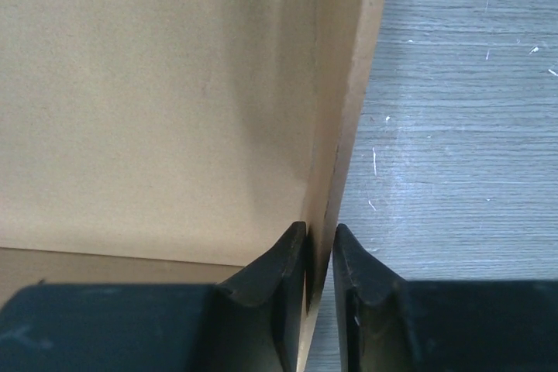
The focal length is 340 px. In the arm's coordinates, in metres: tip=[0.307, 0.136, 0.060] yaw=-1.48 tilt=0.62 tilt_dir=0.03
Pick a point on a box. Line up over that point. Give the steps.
Box: pixel (181, 105)
Going straight down, the gripper lands at: (317, 230)
Gap right in the picture ≈ -0.068 m
Gap up in the picture ≈ 0.054 m
Picture right, in the arm's axes = (cos(yaw), sin(yaw)) = (cos(-1.48), sin(-1.48)) = (0.091, -0.996)
Picture up, in the arm's axes = (-sin(yaw), cos(yaw)) = (0.996, 0.091)
Move = gap right × picture right + gap up × picture up = -0.068 × (0.091, -0.996) + 0.054 × (0.996, 0.091) = (0.048, 0.073) m
Goal = tip + move = (0.307, 0.136) + (0.048, 0.073) = (0.355, 0.209) m
Length of the move = √(0.048² + 0.073²) = 0.087 m
Lined up before moving (within 0.02 m)? 0.087 ≥ 0.02, so no
